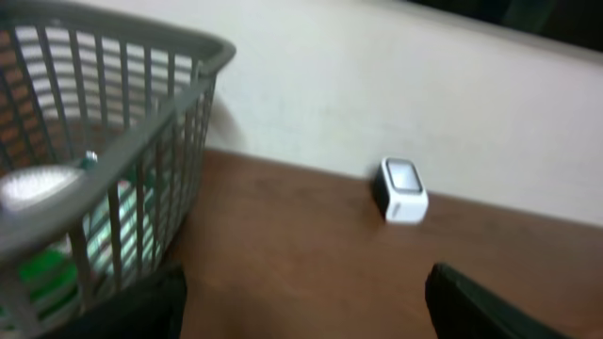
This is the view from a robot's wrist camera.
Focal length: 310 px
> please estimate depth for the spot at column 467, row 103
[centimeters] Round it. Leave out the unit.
64
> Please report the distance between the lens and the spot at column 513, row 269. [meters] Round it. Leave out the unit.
0.60
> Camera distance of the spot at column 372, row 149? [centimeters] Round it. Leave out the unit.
71
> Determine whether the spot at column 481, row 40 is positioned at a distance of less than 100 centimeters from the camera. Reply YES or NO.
YES
